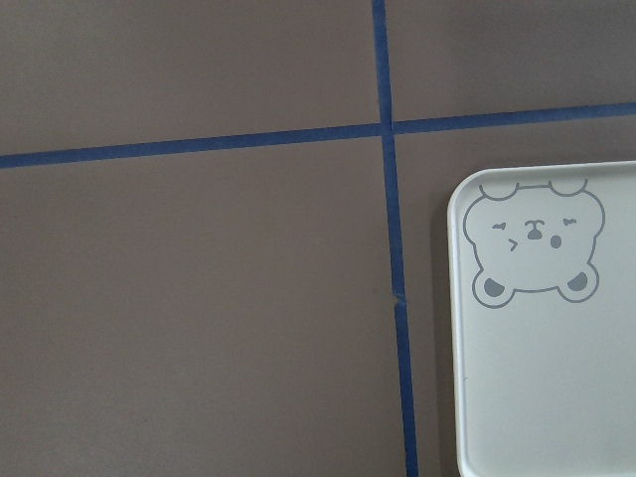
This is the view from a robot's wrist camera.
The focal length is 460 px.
If you stretched a string from the spot at (43, 182) straight to the spot at (279, 124), how long would it be? Use centimeters.
19.2 centimeters
At what distance from the camera does the spot at (367, 147) appear? Use centimeters.
36.2 centimeters
What distance is there between the spot at (105, 122) and the spot at (23, 110)? Use centimeters.
6.5 centimeters
What's the distance from my viewpoint to the spot at (527, 299)? Use centimeters.
37.0 centimeters
Compute the depth of the spot at (23, 110) in camera coordinates. Use centimeters.
35.9 centimeters
Please report the distance between the lens and the spot at (511, 171). Use centimeters.
35.5 centimeters
